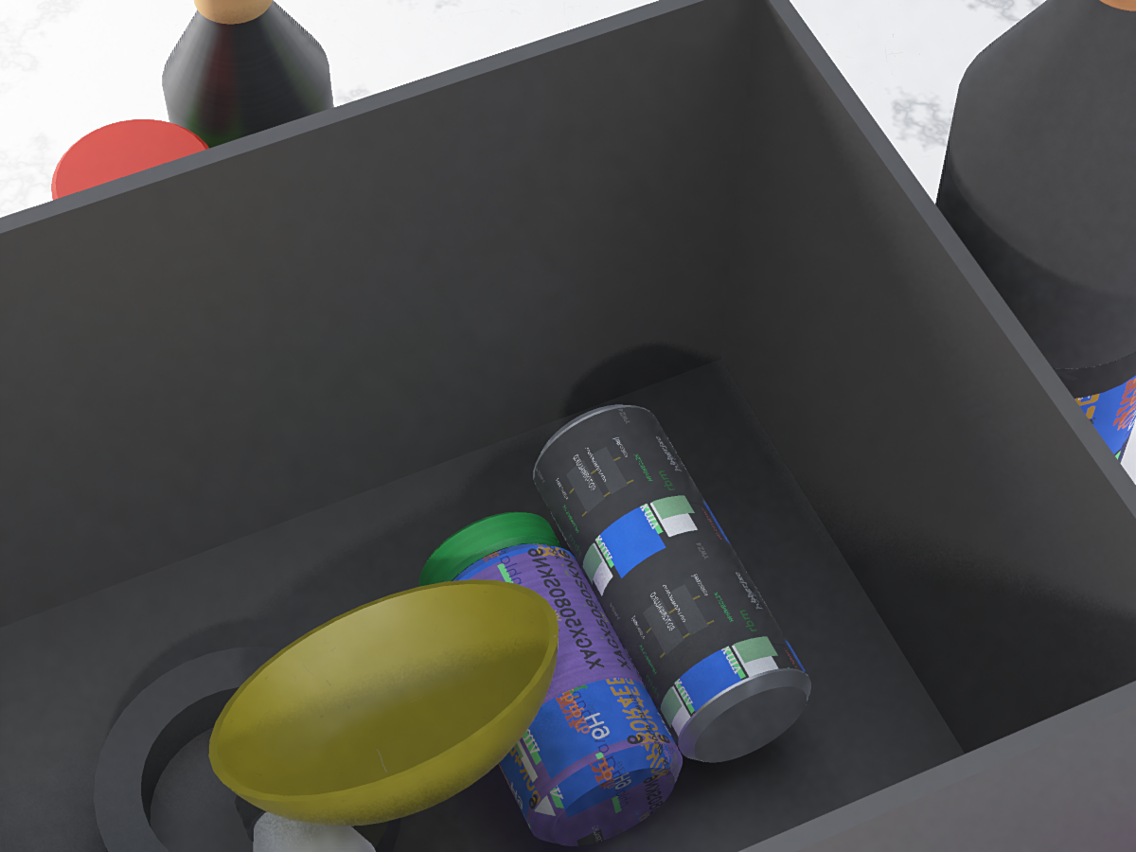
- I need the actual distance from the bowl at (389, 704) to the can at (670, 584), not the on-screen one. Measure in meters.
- 0.109 m
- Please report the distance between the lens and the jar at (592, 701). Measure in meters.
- 0.840 m
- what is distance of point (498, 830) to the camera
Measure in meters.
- 0.877 m
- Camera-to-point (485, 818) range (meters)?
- 0.879 m
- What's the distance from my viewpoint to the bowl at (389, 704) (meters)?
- 0.848 m
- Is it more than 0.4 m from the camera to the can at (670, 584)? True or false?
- true
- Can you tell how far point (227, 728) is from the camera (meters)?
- 0.819 m
